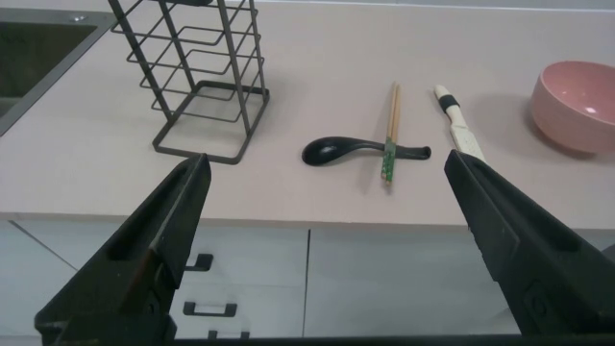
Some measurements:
quick check: point 22,265 or point 455,67 closer to cam? Reply in plain English. Between point 22,265 and point 455,67, the one that comes first in depth is point 22,265.
Tell me the distance between the camera and point 24,118. No need to be exact. Reply in plain English. Measured from the camera, point 24,118 is 436 mm away.
Camera distance of point 336,78? No need to be exact. Reply in plain English. Measured from the camera, point 336,78 is 530 mm away.
